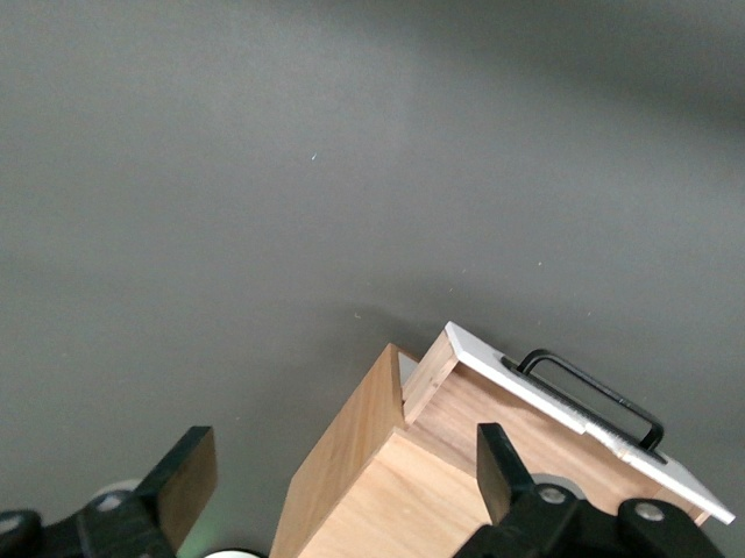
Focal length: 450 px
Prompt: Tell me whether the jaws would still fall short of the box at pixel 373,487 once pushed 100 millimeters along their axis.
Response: yes

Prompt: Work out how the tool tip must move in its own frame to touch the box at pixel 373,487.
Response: 7 millimeters right, 142 millimeters down, 229 millimeters forward

